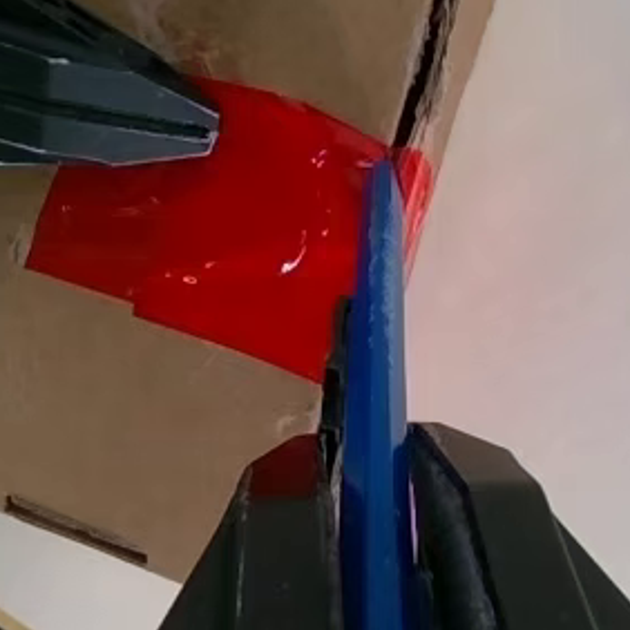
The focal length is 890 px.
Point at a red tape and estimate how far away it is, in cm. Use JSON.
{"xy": [228, 249], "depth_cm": 15.8}
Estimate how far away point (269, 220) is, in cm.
15.5
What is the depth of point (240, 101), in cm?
15.4
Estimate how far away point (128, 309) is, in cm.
16.7
